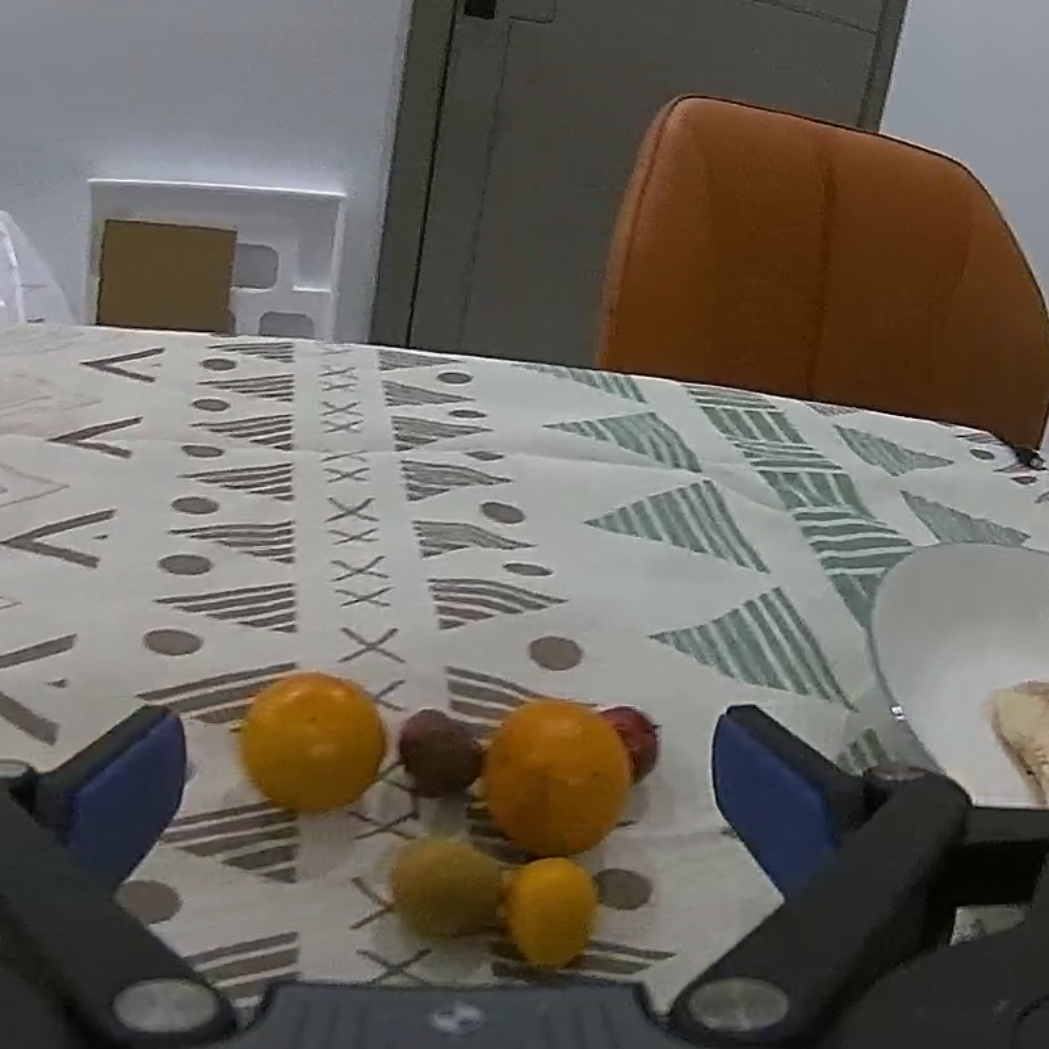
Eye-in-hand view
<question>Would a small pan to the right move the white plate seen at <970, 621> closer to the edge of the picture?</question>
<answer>no</answer>
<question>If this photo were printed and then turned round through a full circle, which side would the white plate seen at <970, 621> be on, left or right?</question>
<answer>right</answer>
